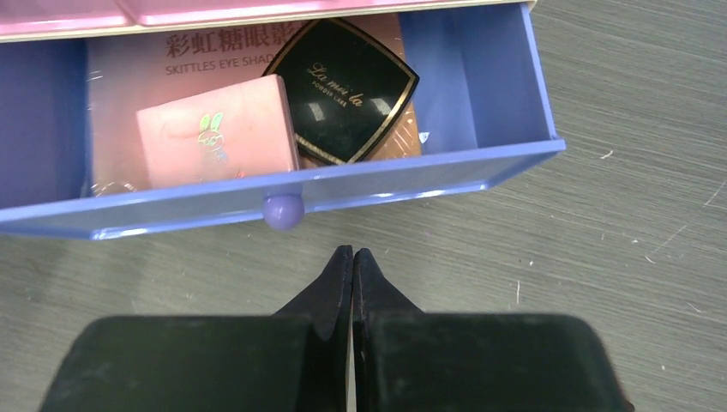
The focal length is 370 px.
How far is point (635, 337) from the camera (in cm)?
28.2
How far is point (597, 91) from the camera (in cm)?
30.9
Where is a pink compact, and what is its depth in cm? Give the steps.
Location: (218, 135)
Endpoints: (144, 150), (290, 121)
Span in pixels = sqrt((290 - 144)^2 + (150 - 121)^2) = 149 px
Physical span: about 7.2 cm
Depth = focal length * physical span / span in pixels = 370 * 7.2 / 149 = 17.9 cm
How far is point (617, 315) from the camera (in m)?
0.28
